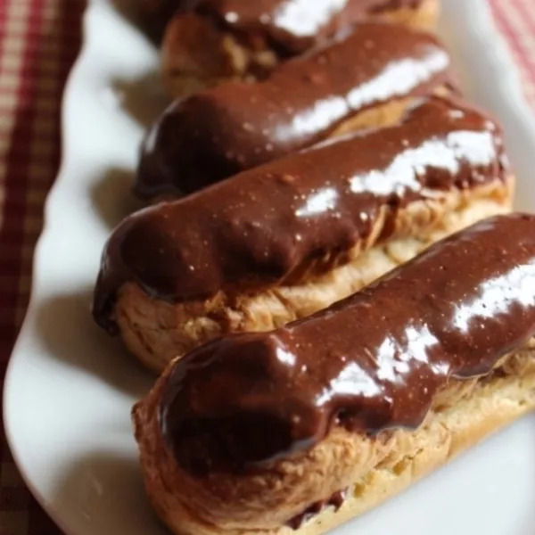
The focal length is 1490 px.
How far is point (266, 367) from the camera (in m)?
0.329
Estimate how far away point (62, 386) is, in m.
0.367
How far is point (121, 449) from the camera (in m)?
0.358
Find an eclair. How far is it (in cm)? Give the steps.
Pixel: (300, 229)
Edges: (96, 315), (503, 147)
Apparent size = √((503 − 96)² + (315 − 147)²) = 440 px
True size ≈ 11.3 cm
Depth = focal length × true size ÷ apparent size = 1490 × 11.3 ÷ 440 = 38.3 cm
